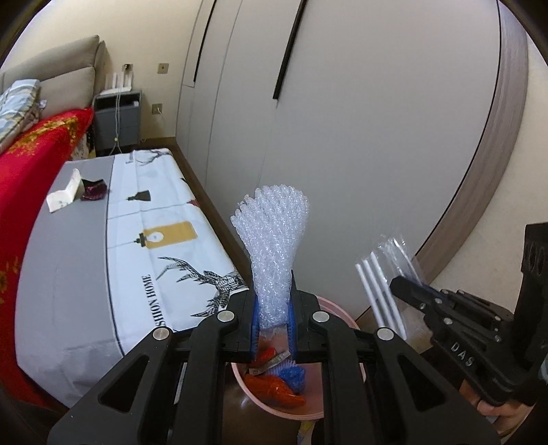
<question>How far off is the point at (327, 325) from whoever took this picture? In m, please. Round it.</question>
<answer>Approx. 0.07 metres</answer>
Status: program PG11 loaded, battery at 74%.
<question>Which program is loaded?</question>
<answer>The loaded program is PG11.</answer>
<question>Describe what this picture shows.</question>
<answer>A black gripper holds a crumpled, pale plastic-looking item over a round bin with rubbish in it, beside a bed with a red cover, while another black gripper reaches in from the right.</answer>
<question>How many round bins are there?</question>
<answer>One</answer>
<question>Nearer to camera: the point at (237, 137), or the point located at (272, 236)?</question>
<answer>The point located at (272, 236)</answer>
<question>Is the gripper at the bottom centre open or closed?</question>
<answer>Closed on an item</answer>
